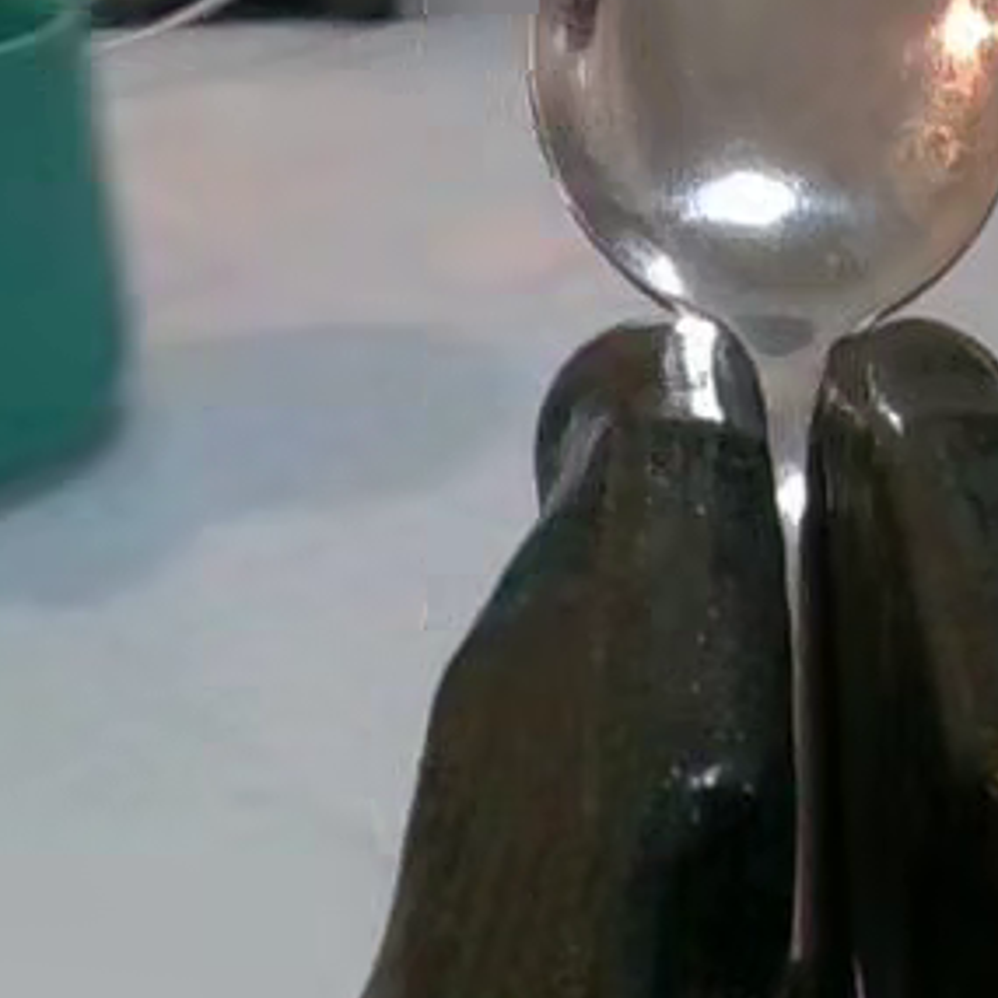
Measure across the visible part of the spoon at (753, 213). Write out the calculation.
Physical span ≈ 3.3 cm
Endpoints: (576, 213), (989, 213)
Span in the image = 989 - 576 = 413 px
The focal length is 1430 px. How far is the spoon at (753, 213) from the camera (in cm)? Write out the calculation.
Distance = focal length · physical span / span in the image = 1430 · 3.3 / 413 = 11.4 cm
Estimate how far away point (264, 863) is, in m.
0.21
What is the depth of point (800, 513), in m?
0.09
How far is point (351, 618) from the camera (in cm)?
25.7
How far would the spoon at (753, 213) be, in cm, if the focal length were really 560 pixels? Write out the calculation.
Distance = focal length · physical span / span in the image = 560 · 3.3 / 413 = 4.5 cm
